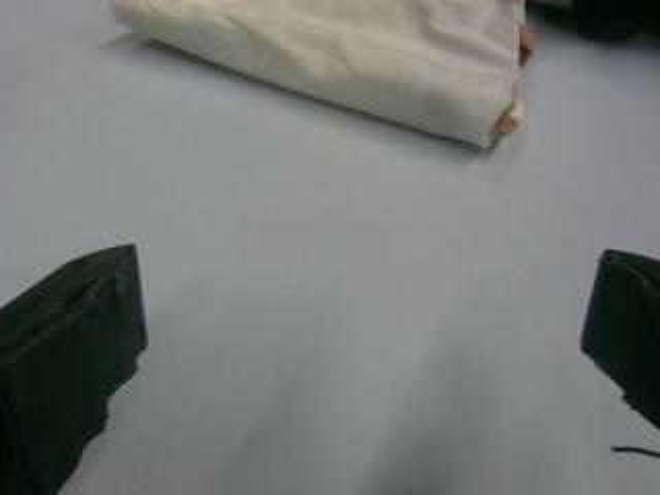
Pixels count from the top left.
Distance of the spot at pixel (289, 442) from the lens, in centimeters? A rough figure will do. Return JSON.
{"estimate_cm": 12}

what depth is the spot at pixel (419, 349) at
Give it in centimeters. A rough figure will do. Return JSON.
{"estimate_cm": 15}

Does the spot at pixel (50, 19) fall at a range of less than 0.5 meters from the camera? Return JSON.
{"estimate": true}

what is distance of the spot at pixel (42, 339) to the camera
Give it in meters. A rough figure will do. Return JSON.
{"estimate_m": 0.06}

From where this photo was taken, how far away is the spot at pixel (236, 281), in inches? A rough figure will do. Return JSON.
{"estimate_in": 6}

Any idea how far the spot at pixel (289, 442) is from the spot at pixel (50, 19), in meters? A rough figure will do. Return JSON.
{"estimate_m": 0.30}

